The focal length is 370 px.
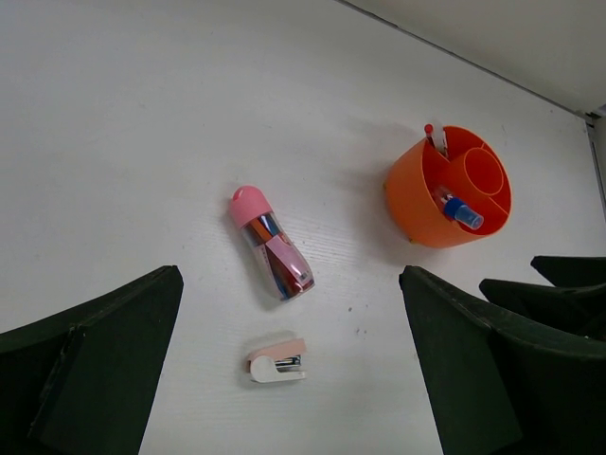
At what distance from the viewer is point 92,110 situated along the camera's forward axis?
0.39 meters

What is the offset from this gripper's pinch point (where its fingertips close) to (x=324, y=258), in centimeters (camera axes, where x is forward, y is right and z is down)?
(30.3, 2.9, 1.5)

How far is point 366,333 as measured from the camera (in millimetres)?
448

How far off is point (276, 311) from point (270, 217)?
104 millimetres

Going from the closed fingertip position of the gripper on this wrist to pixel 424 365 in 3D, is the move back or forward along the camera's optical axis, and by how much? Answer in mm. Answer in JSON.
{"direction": "back", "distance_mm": 24}

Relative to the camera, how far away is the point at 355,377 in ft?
1.40

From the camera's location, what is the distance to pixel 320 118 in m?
0.51

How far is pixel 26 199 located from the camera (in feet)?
1.14

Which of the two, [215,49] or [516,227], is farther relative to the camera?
[516,227]

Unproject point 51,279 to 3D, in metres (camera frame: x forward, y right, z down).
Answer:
(0.336, -0.233, 0.042)

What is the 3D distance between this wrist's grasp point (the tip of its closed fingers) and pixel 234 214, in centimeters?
26.3

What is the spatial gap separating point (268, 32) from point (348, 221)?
0.29 metres

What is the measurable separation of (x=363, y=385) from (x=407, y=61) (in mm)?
514

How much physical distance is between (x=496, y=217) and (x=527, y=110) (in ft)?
1.28

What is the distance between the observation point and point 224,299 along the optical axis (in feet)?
1.29

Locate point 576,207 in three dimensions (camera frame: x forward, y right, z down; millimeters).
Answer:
(695, 513, -49)

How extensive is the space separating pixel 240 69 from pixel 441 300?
0.46 m

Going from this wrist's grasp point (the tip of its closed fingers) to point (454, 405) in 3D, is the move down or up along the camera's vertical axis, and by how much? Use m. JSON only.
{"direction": "down", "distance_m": 0.031}

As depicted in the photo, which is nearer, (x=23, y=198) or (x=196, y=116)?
(x=23, y=198)

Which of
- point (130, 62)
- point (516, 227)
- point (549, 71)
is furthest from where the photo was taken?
point (549, 71)

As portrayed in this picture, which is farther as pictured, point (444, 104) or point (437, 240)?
point (444, 104)

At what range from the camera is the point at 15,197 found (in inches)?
13.50

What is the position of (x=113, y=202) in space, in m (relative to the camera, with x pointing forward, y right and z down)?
(0.375, -0.196, -0.031)

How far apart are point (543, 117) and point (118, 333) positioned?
868 millimetres

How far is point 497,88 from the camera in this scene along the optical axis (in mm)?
702

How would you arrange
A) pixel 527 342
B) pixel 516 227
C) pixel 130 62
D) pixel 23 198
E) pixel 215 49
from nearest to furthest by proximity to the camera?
pixel 527 342, pixel 23 198, pixel 130 62, pixel 215 49, pixel 516 227

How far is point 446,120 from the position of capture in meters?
0.61
